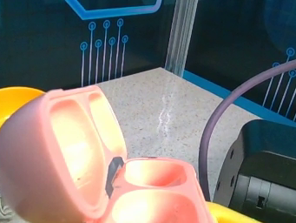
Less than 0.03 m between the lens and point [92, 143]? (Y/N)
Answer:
N
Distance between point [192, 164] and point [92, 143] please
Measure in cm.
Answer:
My estimate is 46.7 cm.
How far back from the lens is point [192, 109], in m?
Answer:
Roughly 0.685 m from the viewpoint.
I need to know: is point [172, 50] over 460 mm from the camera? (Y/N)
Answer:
Y
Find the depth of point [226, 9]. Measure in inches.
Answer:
It's about 29.8 in away.
